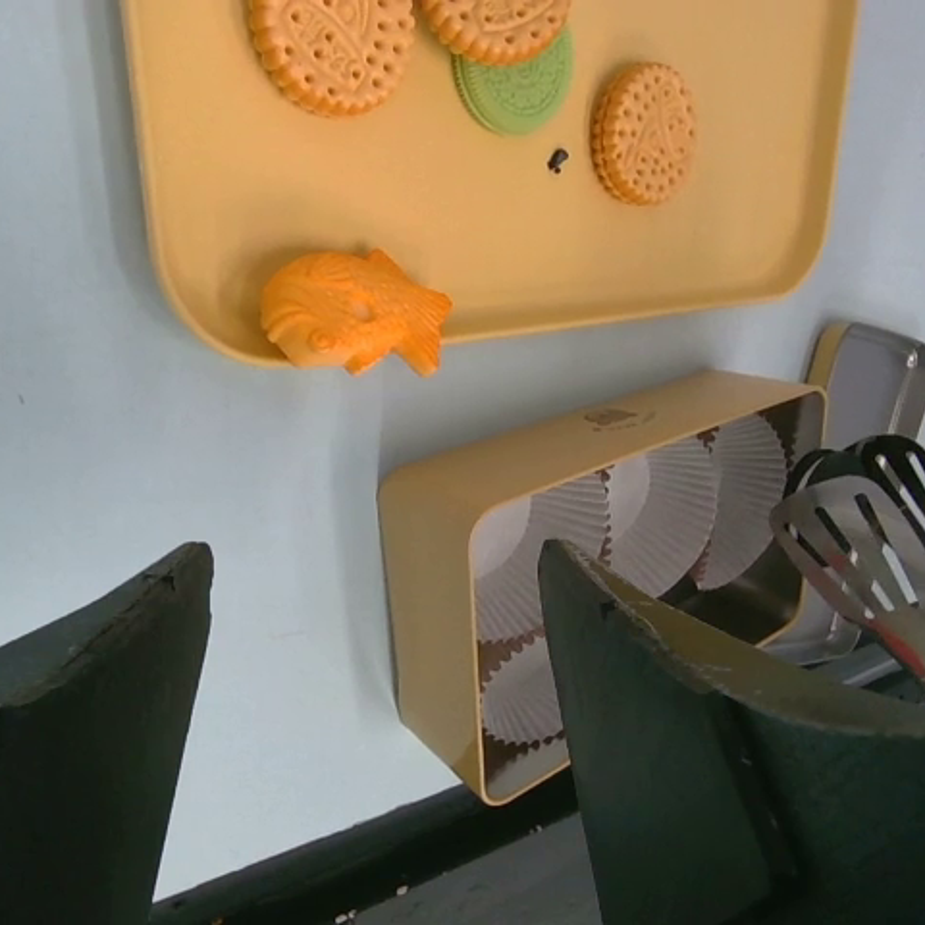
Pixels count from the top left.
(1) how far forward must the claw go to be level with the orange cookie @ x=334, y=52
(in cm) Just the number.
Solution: 13.1
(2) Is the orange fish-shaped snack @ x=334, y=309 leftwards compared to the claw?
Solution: Yes.
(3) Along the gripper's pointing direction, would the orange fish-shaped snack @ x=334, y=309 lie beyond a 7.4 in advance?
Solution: No.
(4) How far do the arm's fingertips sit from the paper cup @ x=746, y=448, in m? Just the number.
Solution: 0.251
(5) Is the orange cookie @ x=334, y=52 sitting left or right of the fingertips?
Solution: left
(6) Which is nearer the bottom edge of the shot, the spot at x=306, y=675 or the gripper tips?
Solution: The spot at x=306, y=675.
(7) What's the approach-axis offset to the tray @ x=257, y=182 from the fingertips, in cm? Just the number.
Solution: 11.2
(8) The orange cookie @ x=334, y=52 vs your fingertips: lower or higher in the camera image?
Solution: Higher.
